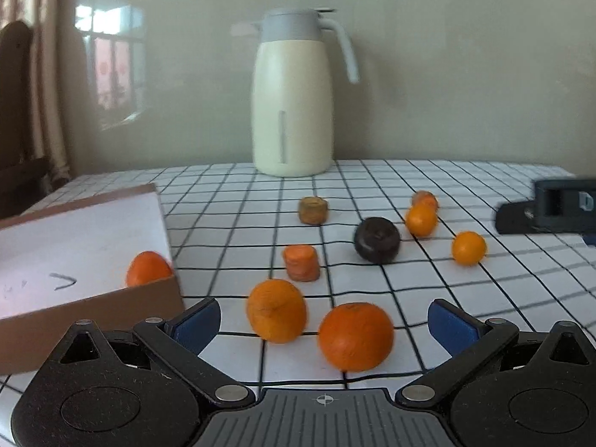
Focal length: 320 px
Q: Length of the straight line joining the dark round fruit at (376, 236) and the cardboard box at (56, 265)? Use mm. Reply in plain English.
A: Measured in 3D, the distance from the dark round fruit at (376, 236) to the cardboard box at (56, 265) is 322mm.
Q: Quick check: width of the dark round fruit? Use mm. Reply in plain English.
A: The span of the dark round fruit from edge to edge is 41mm.
